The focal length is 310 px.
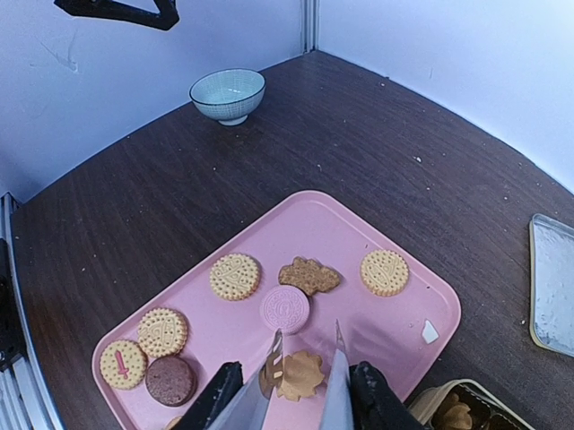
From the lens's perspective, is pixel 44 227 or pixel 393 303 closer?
pixel 393 303

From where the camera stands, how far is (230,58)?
22.14 inches

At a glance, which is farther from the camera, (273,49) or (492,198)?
(273,49)

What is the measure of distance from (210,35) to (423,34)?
0.399m

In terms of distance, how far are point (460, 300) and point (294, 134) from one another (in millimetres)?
306

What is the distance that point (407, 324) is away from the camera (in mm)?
253

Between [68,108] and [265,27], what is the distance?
42.4cm

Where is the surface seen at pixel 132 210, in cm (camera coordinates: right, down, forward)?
(-19.8, -0.2, 34.5)

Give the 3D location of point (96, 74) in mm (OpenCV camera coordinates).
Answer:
(-321, -228, 395)

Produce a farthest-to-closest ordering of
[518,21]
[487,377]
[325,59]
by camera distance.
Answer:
1. [325,59]
2. [518,21]
3. [487,377]

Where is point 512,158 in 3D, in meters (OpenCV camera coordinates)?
(0.363, -0.090, 0.403)

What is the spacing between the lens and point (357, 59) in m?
0.608

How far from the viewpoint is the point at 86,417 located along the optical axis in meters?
0.193

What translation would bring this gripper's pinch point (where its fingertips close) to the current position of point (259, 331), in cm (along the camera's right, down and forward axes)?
(-2.9, 4.9, 16.1)

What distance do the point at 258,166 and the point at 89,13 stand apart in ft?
0.897

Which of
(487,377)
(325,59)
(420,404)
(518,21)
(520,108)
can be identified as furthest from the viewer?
(325,59)

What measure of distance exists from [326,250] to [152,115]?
0.429 metres

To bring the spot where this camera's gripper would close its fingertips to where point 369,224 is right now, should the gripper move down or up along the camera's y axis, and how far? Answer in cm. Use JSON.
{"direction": "up", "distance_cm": 4.2}

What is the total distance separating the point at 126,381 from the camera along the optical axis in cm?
21.3

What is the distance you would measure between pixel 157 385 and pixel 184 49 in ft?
1.738

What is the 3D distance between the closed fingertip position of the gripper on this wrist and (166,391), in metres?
0.176

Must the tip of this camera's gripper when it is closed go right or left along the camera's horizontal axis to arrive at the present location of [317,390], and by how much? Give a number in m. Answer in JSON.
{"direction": "right", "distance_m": 0.019}

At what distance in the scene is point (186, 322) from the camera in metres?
0.257

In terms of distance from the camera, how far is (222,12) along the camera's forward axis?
1.581 feet

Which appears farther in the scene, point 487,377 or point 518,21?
point 518,21

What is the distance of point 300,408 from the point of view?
211 mm

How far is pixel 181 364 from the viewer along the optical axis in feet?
0.715
